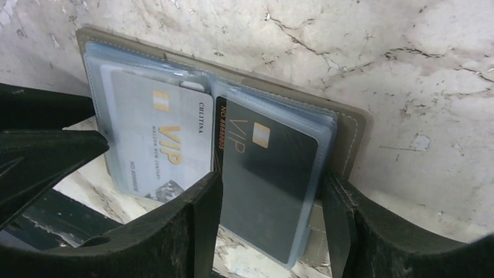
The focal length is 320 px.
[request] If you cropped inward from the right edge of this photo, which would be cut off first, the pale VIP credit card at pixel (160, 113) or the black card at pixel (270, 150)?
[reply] the black card
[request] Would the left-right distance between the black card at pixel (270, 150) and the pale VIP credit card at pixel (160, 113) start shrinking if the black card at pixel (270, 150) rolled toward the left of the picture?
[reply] yes
